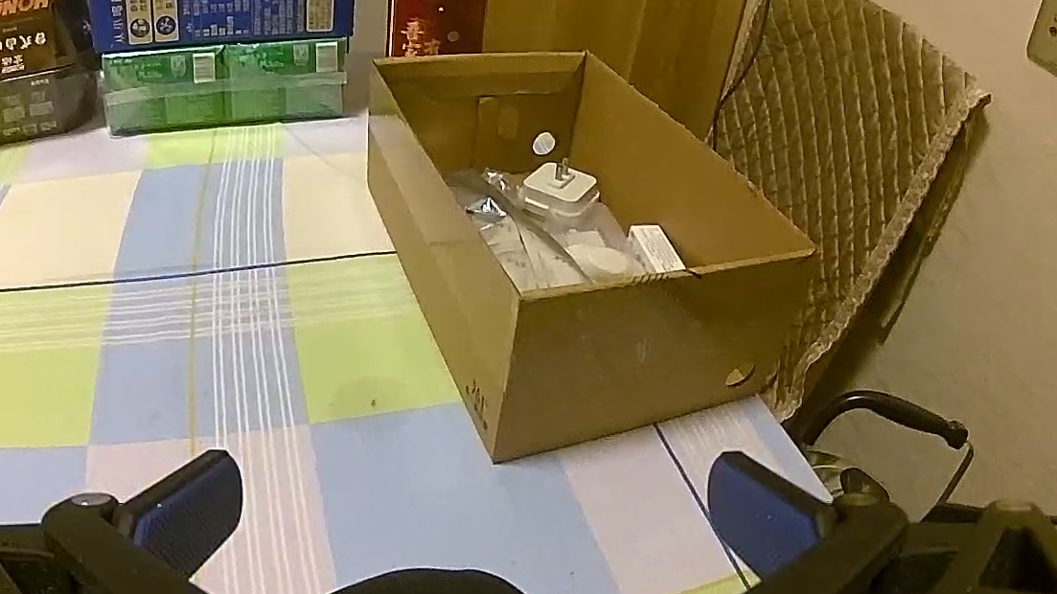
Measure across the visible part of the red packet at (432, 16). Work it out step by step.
Real size ≈ 9.4 cm
Edge pixels: (390, 15), (484, 19)
Apparent size = √((484 - 390)² + (19 - 15)²) = 94 px
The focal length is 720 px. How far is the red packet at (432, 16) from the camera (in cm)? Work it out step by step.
Distance from the camera = focal length · real size / apparent size = 720 · 9.4 / 94 = 72.0 cm
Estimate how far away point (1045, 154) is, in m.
0.600
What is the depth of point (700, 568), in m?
0.362
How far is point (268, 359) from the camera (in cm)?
46.2
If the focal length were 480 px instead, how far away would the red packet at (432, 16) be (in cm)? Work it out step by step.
Distance from the camera = focal length · real size / apparent size = 480 · 9.4 / 94 = 48.0 cm
